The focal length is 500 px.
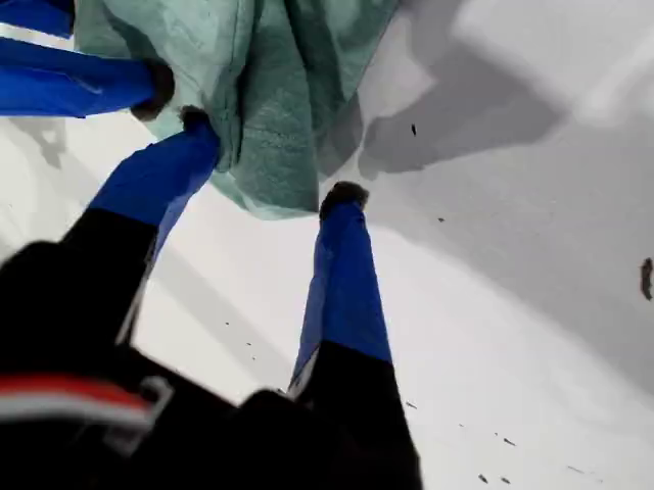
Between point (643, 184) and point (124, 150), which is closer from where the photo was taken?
point (643, 184)

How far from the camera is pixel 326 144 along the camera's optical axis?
15.2 centimetres

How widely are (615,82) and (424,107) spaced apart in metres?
0.042

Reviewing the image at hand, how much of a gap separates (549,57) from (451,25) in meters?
0.022

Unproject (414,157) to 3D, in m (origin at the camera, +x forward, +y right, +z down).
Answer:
(0.135, 0.024, -0.024)

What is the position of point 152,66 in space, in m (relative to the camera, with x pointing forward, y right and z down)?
(0.136, -0.046, -0.048)

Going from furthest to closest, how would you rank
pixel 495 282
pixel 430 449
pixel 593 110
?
pixel 430 449 > pixel 495 282 > pixel 593 110

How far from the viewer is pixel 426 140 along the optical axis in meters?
0.130

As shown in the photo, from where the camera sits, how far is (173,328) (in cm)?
28.3

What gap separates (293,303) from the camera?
204mm

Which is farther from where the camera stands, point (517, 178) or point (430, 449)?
point (430, 449)

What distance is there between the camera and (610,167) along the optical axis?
109mm

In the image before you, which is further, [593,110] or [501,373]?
[501,373]

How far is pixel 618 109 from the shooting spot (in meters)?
0.101

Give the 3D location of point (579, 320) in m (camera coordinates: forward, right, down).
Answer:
(0.134, 0.068, 0.020)

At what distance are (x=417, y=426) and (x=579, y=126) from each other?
0.440ft

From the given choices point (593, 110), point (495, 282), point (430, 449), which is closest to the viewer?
point (593, 110)

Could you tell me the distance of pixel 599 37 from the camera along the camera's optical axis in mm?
96

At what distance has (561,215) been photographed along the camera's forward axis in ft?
0.399

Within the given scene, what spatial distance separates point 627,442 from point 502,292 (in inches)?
2.29

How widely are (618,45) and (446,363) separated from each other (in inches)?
4.35

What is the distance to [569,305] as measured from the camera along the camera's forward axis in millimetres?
134
